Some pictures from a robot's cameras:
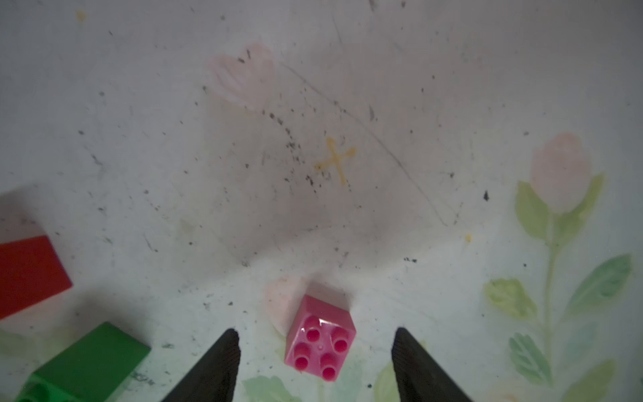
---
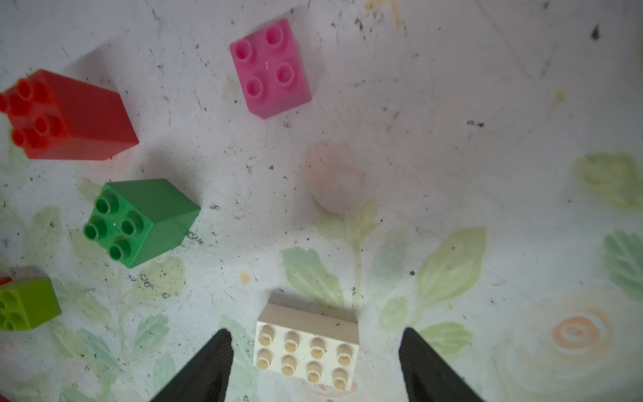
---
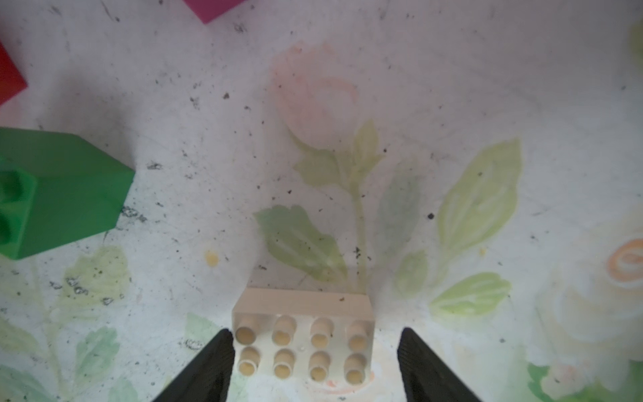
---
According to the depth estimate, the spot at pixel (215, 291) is 4.7 inches from the camera.
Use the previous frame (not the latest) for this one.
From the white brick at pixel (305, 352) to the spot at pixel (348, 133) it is 5.0 inches.
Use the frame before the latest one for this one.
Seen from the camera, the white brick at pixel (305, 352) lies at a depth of 5.5 inches.
